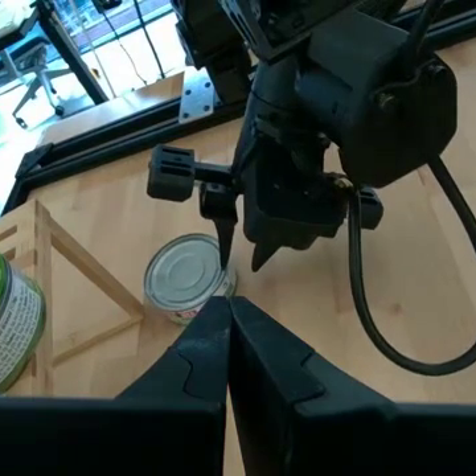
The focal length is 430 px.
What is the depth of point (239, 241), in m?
0.432
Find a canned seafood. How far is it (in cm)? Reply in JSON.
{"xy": [185, 278], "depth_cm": 38.9}
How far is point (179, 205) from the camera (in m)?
0.505
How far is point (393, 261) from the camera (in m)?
0.349
